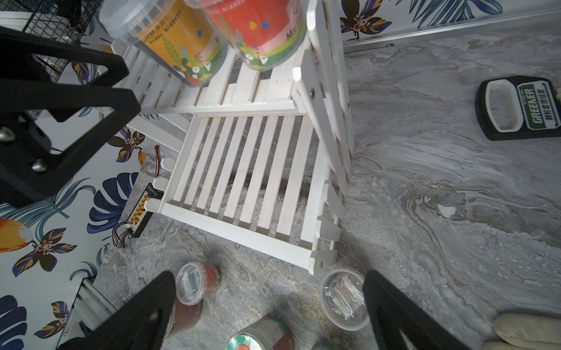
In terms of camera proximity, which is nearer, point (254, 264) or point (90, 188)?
point (254, 264)

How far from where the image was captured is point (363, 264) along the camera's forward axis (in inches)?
12.64

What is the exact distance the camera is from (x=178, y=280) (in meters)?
0.39

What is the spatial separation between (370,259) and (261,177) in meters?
0.22

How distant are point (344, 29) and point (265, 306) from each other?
58.9cm

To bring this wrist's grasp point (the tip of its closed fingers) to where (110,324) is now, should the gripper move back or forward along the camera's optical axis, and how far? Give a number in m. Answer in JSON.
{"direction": "back", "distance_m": 0.032}

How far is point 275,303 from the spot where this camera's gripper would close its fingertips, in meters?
0.32

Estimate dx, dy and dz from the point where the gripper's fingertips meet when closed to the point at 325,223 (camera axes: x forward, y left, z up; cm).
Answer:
(12.7, -6.0, -0.5)

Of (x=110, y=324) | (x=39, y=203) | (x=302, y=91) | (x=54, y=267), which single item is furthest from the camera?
(x=54, y=267)

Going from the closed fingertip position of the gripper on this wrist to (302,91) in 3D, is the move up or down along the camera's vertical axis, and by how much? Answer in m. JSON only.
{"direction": "up", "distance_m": 0.096}

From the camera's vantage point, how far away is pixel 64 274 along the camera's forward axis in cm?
57.5

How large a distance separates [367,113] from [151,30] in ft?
1.26

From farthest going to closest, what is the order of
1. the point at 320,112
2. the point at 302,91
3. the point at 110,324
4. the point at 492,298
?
the point at 492,298
the point at 320,112
the point at 302,91
the point at 110,324

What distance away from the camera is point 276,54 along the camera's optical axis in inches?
5.08

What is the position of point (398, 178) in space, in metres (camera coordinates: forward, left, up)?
(0.338, -0.219, -0.012)

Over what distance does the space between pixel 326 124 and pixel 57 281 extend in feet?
2.76

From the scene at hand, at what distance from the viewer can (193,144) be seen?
0.39 metres

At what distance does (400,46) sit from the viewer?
414 millimetres

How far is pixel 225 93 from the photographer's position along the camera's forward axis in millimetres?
164

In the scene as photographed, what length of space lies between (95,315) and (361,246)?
0.72m

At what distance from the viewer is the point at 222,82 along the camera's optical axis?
0.17 m

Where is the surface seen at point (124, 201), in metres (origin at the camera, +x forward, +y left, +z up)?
(0.695, 0.520, -0.102)

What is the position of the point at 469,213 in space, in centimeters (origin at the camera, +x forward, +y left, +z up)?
(28.6, -28.9, -5.7)

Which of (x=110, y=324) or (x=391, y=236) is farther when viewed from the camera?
(x=391, y=236)

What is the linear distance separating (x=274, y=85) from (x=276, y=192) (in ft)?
0.55

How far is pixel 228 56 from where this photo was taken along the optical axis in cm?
17.2

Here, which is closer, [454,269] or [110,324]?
[110,324]
